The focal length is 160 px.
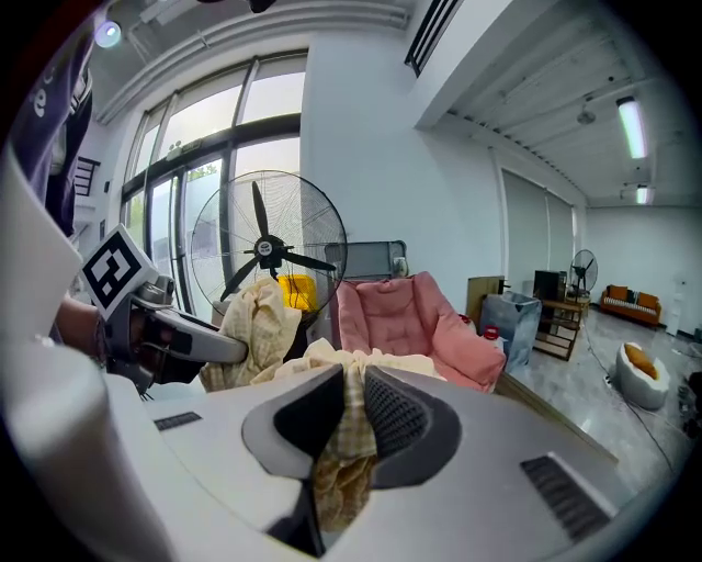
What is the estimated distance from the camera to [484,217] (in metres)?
1.683

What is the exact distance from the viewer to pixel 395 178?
4.842ft

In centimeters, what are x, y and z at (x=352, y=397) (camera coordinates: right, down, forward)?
(-0.1, 8.1, 10.2)

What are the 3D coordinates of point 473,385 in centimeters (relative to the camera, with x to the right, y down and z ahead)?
(49.7, 43.8, 53.8)

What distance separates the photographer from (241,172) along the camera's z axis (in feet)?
5.075

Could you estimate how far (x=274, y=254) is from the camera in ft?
2.428

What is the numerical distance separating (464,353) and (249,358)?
837 mm

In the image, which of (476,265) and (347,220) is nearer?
(347,220)

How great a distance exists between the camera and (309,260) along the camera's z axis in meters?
0.807

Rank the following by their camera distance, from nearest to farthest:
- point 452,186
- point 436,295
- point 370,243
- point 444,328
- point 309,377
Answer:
1. point 309,377
2. point 444,328
3. point 436,295
4. point 370,243
5. point 452,186

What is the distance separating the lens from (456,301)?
1762 mm

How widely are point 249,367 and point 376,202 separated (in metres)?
1.616

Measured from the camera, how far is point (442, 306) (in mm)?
914

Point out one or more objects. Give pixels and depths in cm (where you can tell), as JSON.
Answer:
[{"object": "cloth", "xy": [349, 439]}, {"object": "chair", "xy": [412, 319], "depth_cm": 98.5}]

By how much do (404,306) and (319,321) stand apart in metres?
0.744

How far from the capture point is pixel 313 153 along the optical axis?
1.331 metres

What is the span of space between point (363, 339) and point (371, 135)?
1.889 m
